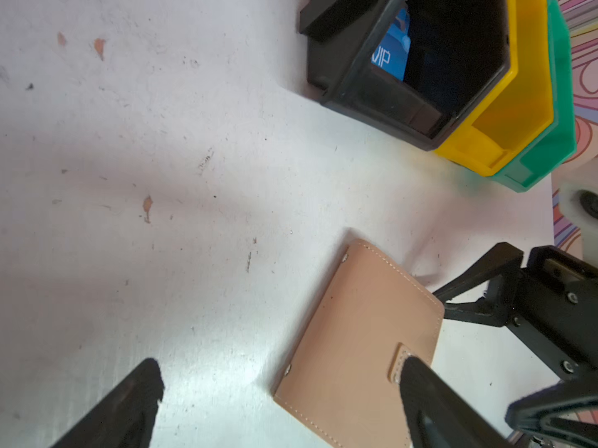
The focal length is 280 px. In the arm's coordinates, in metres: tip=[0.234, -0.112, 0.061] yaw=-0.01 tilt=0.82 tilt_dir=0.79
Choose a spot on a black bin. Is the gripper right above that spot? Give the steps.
Black bin: at (459, 53)
Spot straight below the gripper: (214, 337)
Error right in the picture ≈ 0.161 m
Error up in the picture ≈ 0.170 m
Picture right, in the arm's axes = (cos(yaw), sin(yaw)) = (cos(-0.01), sin(-0.01)) = (1.000, -0.010)
Picture up, in the arm's axes = (-sin(yaw), cos(yaw)) = (0.010, 1.000)
Move = error right × picture right + error up × picture up = 0.161 × (1.000, -0.010) + 0.170 × (0.010, 1.000) = (0.163, 0.168) m
New position = tip + move = (0.234, -0.112) + (0.163, 0.168) = (0.397, 0.056) m
Distance to move = √(0.163² + 0.168²) = 0.234 m
Lined up (within 0.02 m)? 0.234 ≥ 0.02, so no
